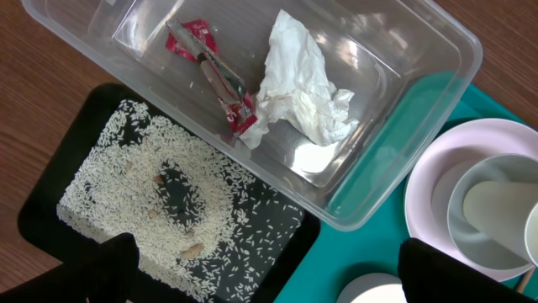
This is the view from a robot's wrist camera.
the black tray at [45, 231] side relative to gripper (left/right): Left
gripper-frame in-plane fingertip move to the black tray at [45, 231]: 25.9 cm left; 14.8 cm down
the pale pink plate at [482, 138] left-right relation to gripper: Right
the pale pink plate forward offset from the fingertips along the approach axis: 21.5 cm
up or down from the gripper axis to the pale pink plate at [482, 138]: Down
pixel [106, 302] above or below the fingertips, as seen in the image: Below
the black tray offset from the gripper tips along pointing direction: 16.8 cm
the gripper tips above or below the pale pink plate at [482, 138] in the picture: Below
